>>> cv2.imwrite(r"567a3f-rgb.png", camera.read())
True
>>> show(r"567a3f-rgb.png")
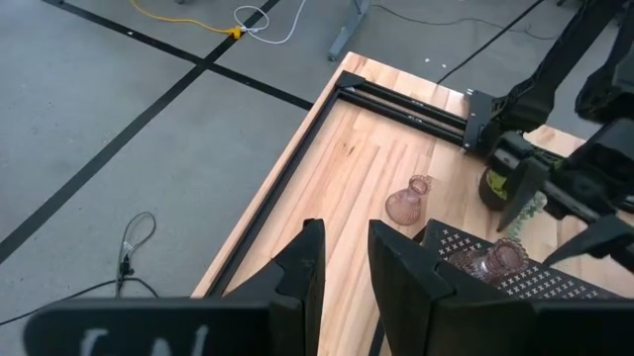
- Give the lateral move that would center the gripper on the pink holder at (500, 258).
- It's 18.4 cm right.
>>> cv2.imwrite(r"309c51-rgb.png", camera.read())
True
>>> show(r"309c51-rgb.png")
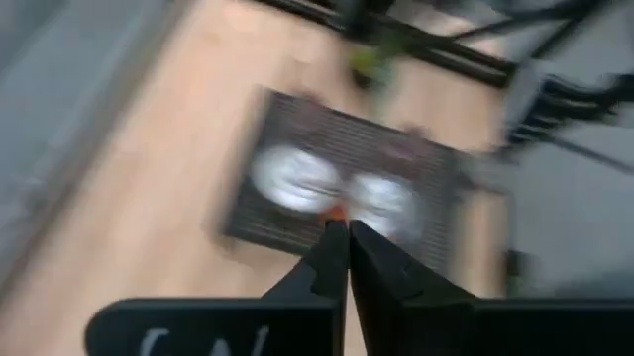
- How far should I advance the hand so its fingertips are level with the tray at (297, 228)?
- 25.5 cm from the fingertips.
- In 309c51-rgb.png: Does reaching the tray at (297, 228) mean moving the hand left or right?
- I'm going with left.
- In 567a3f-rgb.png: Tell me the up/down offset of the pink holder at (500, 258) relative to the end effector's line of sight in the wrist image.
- Offset is 14.0 cm down.
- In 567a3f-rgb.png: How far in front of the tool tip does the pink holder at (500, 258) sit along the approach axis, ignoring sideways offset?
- I'd say 19.8 cm.
